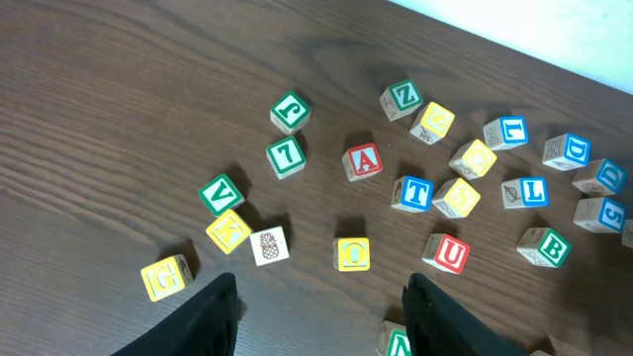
<question>In the camera image, with column numbers increasing rightward, does the yellow cube @ column 471, row 162 have a larger or smaller column number than the gripper?</question>
<answer>larger</answer>
<question>If a pointer landed on the yellow-faced cube @ column 229, row 230 when it was meant for the yellow cube @ column 471, row 162, which direction would correct it, left or right?</question>
<answer>right</answer>
